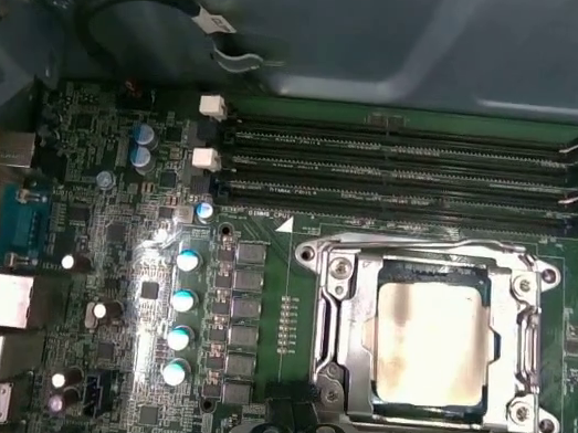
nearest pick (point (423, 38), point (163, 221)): Point (423, 38)
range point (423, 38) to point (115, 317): 14.7 cm
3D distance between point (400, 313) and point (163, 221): 9.7 cm
